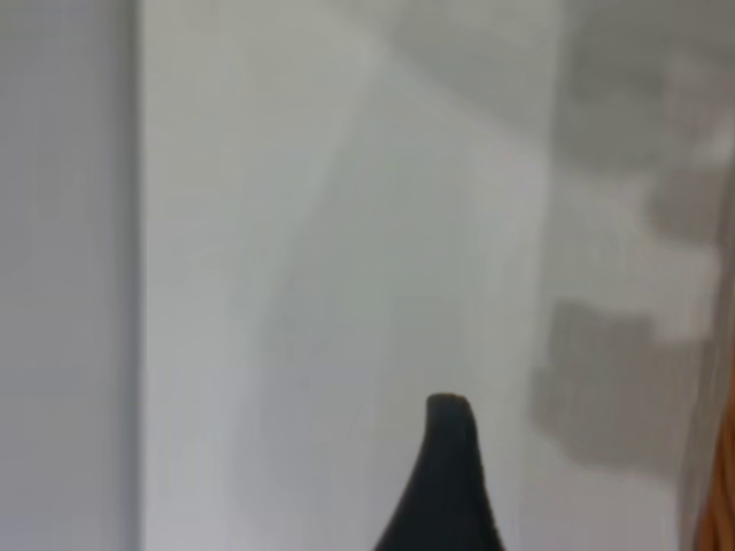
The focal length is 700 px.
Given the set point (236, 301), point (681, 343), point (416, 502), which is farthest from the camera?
point (236, 301)

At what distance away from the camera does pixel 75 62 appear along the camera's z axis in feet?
1.260

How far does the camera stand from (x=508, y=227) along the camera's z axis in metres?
0.276

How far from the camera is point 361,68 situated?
0.304m

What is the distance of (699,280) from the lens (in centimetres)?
24.5

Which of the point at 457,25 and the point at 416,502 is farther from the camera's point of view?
the point at 457,25

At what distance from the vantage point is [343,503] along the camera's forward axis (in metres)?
0.323

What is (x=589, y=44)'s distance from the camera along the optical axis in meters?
0.259

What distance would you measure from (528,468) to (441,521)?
0.206 metres

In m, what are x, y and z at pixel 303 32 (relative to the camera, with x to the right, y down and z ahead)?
(-0.032, -0.113, 0.318)

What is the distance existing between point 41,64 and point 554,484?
0.336 m

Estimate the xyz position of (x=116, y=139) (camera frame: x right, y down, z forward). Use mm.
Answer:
(-139, -78, 381)

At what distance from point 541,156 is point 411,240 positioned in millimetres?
63

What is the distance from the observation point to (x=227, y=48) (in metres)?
0.338

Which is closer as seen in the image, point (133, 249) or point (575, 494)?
point (575, 494)

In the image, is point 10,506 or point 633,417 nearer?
point 633,417

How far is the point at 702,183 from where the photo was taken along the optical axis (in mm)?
243

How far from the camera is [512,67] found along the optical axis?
0.273 meters

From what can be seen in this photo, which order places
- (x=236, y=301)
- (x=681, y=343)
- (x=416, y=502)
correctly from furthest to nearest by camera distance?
(x=236, y=301) > (x=681, y=343) > (x=416, y=502)

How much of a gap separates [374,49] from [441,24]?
0.031 m

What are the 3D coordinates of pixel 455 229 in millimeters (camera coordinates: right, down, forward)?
(33, -23, 287)

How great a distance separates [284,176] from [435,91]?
0.083 m

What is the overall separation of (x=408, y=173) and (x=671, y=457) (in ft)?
0.487
